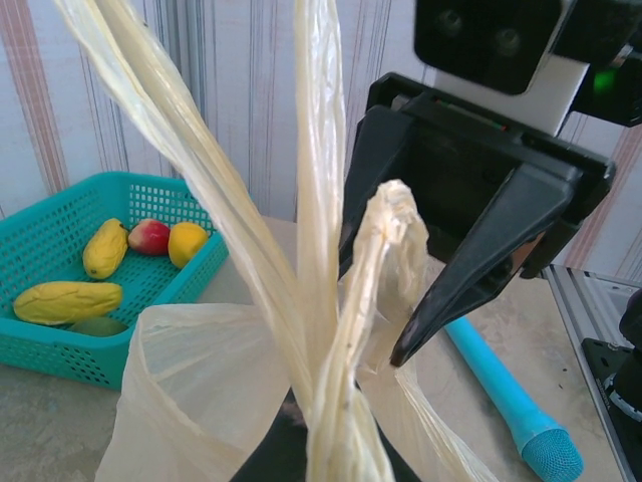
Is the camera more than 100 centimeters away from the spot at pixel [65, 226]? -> no
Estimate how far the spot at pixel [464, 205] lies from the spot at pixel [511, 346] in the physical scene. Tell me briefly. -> Close to 43.7 centimeters.
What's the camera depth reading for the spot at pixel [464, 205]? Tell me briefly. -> The camera is 16.0 centimeters from the spot at pixel [464, 205].
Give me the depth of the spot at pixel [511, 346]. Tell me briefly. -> That's 51.6 centimeters.
